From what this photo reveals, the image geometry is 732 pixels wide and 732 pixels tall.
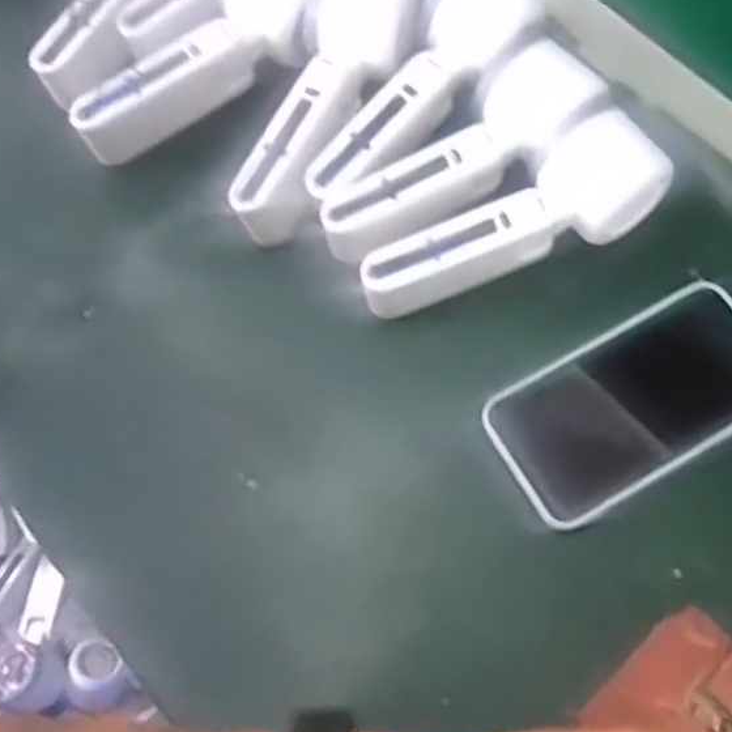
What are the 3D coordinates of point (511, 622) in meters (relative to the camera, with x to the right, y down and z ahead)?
(0.068, 0.119, 0.400)

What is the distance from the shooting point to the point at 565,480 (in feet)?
1.352

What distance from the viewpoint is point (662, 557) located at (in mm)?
394

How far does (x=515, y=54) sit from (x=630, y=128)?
0.073m

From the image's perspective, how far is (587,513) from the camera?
0.404 m

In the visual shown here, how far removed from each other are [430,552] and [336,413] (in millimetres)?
83

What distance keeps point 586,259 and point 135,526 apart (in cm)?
26.7

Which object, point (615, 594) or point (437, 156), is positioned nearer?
point (615, 594)

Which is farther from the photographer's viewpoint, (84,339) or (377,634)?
(84,339)

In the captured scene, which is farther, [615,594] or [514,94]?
[514,94]

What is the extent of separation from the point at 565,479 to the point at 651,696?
10.6 centimetres

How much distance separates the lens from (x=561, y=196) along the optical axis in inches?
16.75

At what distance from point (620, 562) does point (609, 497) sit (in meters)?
0.030

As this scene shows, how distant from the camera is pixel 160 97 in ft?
1.550

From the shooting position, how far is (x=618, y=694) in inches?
13.70

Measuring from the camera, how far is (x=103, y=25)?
48.0 centimetres

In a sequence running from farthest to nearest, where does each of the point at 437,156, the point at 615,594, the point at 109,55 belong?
the point at 109,55 → the point at 437,156 → the point at 615,594

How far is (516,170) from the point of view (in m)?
0.459

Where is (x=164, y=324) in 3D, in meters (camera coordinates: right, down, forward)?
(-0.106, -0.022, 0.456)

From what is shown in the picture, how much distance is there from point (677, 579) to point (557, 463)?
2.97 inches

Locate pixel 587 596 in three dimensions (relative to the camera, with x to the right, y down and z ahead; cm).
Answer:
(10.3, 10.7, 39.7)

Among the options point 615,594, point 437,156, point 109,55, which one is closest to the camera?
point 615,594

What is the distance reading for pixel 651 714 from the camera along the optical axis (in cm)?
33.9
